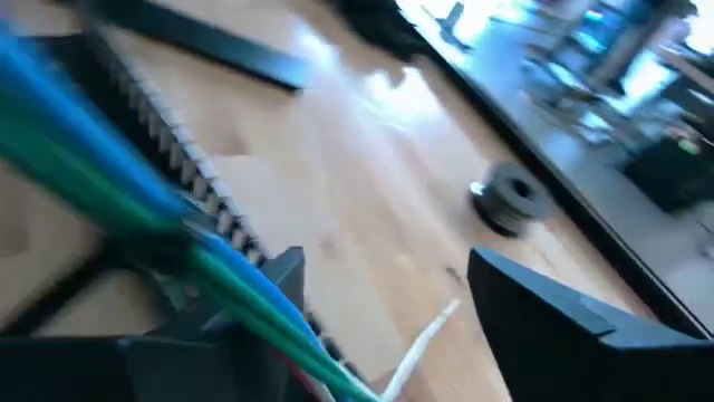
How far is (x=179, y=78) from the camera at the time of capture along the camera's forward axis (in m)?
0.303

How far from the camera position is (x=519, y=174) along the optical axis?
1.142 ft

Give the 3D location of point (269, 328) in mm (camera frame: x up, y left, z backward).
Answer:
(-23, 16, -66)

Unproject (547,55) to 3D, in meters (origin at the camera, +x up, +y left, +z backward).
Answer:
(1.320, -1.704, -3.224)

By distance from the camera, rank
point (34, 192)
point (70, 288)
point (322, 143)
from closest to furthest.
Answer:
1. point (70, 288)
2. point (34, 192)
3. point (322, 143)

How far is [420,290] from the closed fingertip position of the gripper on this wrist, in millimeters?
161

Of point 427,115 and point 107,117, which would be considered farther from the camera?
point 427,115

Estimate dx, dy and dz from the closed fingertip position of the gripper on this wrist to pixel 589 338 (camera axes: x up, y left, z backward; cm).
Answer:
(-0.4, -2.8, 5.0)

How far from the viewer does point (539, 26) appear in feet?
10.679

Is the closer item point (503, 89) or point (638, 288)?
point (638, 288)

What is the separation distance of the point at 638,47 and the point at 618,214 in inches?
56.99

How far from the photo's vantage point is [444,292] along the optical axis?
267mm

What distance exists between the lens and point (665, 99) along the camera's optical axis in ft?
8.723

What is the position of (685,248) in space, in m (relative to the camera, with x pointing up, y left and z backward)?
(-0.288, -2.049, -2.236)

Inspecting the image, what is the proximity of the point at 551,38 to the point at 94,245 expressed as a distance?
12.518 ft

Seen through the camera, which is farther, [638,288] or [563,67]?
[563,67]

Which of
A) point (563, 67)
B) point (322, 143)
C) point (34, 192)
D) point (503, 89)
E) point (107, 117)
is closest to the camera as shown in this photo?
point (34, 192)

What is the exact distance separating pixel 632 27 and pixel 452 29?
4.361 ft

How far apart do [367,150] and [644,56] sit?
11.392ft

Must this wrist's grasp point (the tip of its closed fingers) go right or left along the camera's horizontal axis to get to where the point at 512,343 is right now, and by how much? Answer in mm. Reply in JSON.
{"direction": "right", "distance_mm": 25}

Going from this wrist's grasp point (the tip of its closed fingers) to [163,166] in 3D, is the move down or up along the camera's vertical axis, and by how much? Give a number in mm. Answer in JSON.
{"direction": "up", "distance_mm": 42}

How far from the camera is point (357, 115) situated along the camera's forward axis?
0.369 meters

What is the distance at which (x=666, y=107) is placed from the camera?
2.642 metres

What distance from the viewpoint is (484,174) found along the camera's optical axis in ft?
1.277

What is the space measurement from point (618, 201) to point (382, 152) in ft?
8.424

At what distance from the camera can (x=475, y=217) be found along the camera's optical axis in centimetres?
33.7

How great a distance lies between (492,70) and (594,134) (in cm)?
92.4
